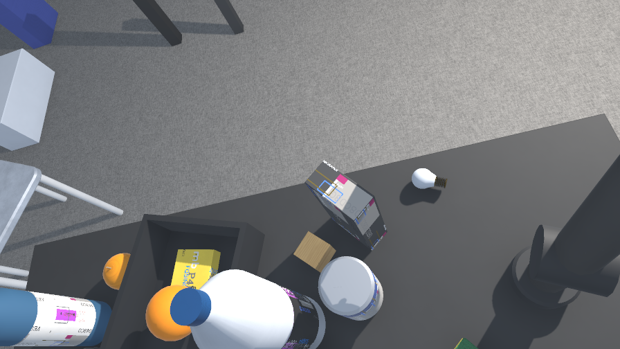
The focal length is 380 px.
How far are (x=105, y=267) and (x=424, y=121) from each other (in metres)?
1.271

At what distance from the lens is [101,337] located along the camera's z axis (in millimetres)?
665

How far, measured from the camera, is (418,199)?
617 mm

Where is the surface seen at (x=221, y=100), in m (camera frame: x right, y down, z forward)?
(-0.441, -0.368, 1.908)

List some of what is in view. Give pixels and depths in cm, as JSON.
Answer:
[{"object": "bulb", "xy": [427, 179], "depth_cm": 59.6}, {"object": "can", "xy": [350, 289], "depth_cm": 48.3}, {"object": "cube", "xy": [315, 251], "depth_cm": 58.6}, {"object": "box", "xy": [348, 204], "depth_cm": 46.8}]

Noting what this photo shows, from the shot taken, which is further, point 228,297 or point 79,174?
point 79,174

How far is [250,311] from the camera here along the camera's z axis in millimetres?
361

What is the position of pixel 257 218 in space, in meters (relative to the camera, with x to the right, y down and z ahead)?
(-0.094, 0.079, 0.684)

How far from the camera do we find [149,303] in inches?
22.49

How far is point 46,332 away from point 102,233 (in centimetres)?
23.3

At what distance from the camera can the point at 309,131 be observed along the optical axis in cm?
169.1

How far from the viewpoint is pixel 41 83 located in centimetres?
226.5

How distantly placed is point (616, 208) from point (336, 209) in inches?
11.17

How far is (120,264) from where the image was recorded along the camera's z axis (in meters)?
0.660

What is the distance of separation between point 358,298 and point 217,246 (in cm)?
30.6

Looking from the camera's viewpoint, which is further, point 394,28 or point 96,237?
point 394,28

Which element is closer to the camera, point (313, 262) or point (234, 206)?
point (313, 262)

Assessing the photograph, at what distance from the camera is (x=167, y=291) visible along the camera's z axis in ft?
1.883
